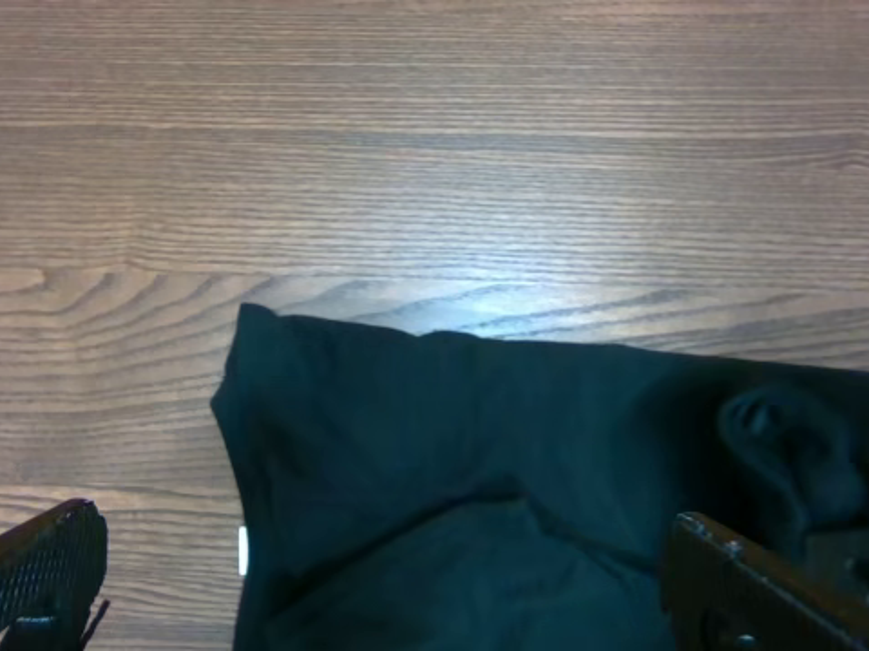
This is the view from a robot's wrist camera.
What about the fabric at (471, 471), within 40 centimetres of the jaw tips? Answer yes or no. Yes
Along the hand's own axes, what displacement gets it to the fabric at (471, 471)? 4.6 centimetres to the right; 13.9 centimetres down; 18.3 centimetres forward
